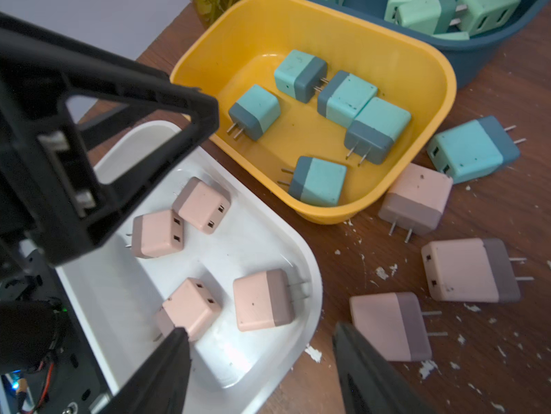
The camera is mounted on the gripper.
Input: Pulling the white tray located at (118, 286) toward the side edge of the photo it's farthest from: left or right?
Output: Right
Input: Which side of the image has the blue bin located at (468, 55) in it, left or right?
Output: Right
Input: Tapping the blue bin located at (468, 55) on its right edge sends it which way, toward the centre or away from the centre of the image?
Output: Toward the centre
